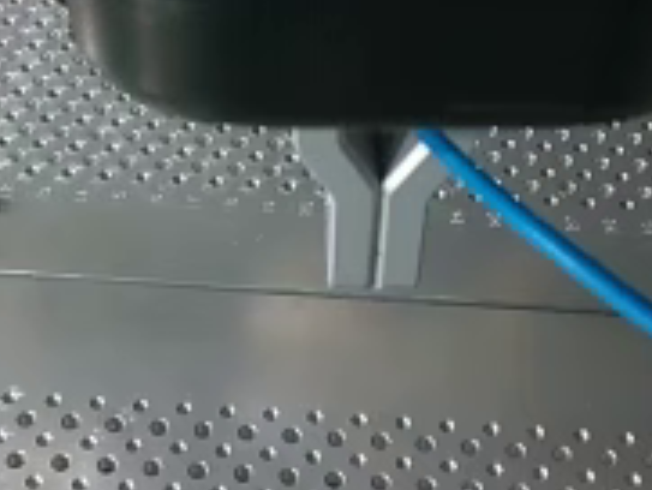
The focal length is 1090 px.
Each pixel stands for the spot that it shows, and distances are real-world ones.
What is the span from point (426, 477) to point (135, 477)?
0.127 meters

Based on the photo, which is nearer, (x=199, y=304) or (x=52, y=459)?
(x=52, y=459)

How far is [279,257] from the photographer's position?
1.824 ft

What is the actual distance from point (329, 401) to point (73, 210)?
6.82 inches

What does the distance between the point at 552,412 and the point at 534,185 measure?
0.457ft

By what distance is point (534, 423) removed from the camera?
0.503 m

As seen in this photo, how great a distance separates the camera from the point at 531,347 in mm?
529

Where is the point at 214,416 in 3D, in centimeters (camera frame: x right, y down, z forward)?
(-5.1, 7.8, 49.8)

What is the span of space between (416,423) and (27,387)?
179mm

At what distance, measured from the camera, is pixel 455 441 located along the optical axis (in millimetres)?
496

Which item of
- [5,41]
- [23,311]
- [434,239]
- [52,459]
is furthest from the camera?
[5,41]

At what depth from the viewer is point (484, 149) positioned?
610 mm

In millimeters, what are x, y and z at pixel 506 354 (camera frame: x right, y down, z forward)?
(86, 52, 526)

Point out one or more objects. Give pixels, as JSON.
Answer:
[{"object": "blue cable", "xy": [639, 304]}]

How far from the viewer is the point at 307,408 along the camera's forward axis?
502 millimetres

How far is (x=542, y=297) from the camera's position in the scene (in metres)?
0.548

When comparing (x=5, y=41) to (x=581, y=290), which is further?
(x=5, y=41)

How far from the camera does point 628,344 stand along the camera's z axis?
1.748 feet
